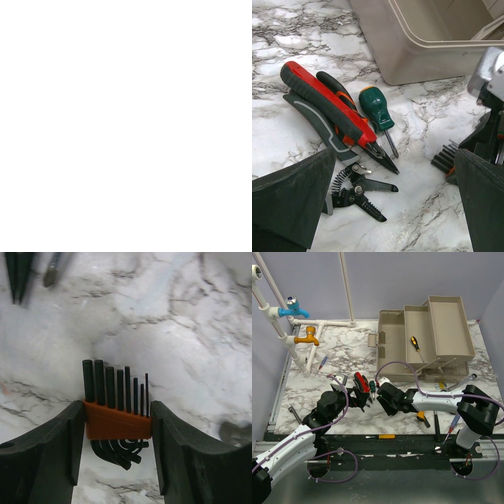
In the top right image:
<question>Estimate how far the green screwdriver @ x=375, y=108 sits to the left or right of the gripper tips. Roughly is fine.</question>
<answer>left 3 centimeters</answer>
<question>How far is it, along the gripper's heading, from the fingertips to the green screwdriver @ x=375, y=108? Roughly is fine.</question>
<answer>approximately 10 centimeters</answer>
